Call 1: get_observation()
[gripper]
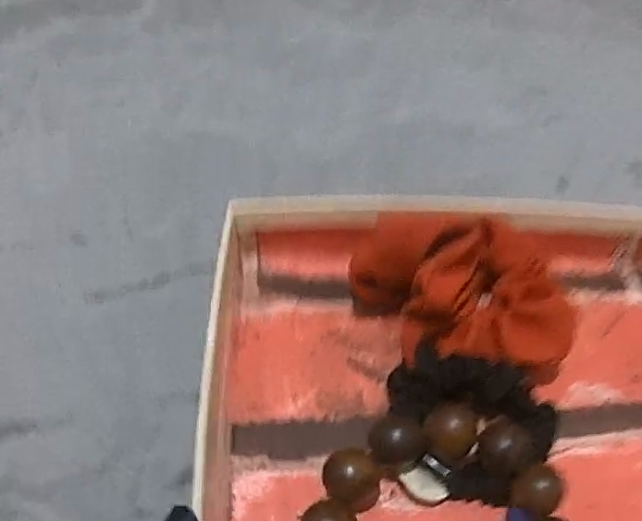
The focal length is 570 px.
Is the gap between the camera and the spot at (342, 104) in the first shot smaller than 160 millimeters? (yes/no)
no
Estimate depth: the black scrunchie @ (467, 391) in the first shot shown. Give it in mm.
198
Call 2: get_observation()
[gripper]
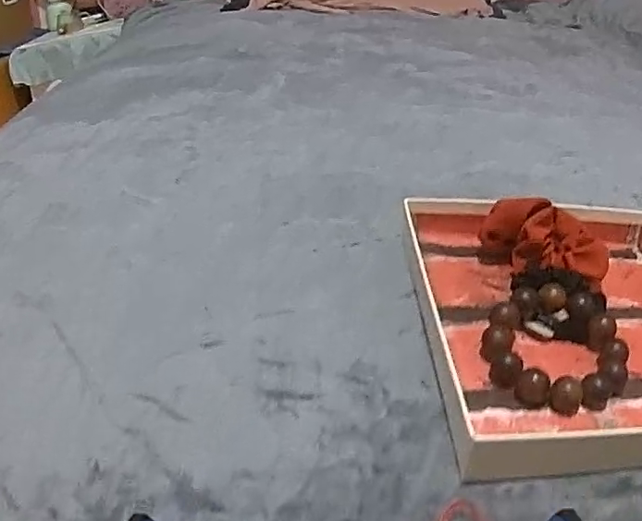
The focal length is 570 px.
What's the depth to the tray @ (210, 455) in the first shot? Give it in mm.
172
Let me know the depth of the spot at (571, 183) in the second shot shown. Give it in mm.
549
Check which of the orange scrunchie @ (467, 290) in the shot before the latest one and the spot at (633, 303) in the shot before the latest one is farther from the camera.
spot at (633, 303) in the shot before the latest one
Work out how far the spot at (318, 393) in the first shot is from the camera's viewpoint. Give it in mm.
225
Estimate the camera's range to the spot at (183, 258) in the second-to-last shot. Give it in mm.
284
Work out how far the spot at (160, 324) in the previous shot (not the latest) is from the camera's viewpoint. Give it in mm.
252
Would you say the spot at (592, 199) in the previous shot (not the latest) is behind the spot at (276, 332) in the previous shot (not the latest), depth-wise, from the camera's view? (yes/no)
yes
